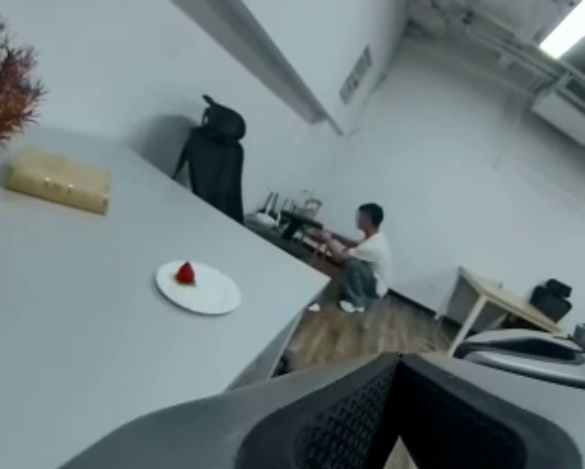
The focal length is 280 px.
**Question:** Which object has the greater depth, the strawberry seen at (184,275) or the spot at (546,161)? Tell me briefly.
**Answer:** The spot at (546,161), by depth.

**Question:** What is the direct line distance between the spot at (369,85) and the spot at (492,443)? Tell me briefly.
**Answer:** Roughly 10.6 ft in a straight line.

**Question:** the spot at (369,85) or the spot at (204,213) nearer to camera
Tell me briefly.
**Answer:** Should be the spot at (204,213).

